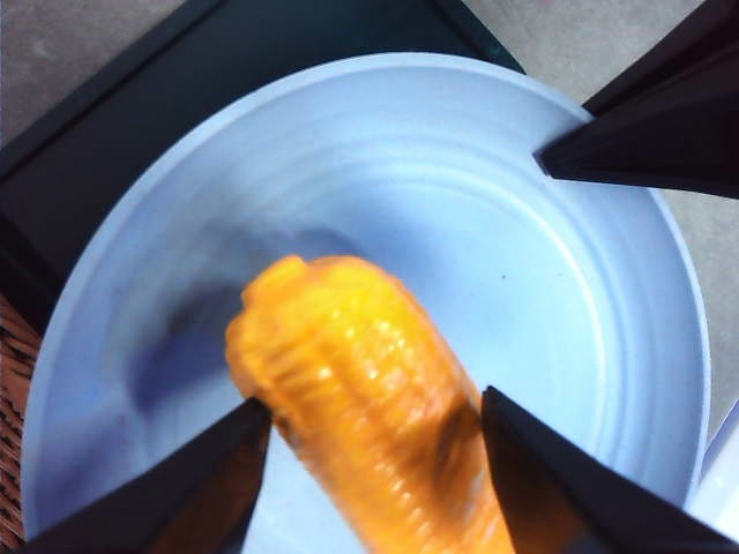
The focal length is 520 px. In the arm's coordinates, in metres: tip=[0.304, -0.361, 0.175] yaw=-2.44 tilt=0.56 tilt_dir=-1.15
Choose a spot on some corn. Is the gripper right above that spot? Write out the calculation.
Corn: at (359, 394)
Spot straight below the gripper: (382, 403)
Error right in the image: about -0.007 m
Error up in the image: about 0.003 m
Image right, in the arm's axes = (cos(yaw), sin(yaw)) = (cos(-2.44), sin(-2.44)) = (-0.764, -0.645)
Image up, in the arm's axes = (-sin(yaw), cos(yaw)) = (0.645, -0.764)
Move = error right * image right + error up * image up = -0.007 * (-0.764, -0.645) + 0.003 * (0.645, -0.764) = (0.007, 0.002) m
Goal = tip + move = (0.304, -0.361) + (0.007, 0.002) = (0.311, -0.359) m
Length of the move = sqrt(0.007^2 + 0.002^2) = 0.007 m
Lined up (within 0.02 m)? 0.007 < 0.02, so yes
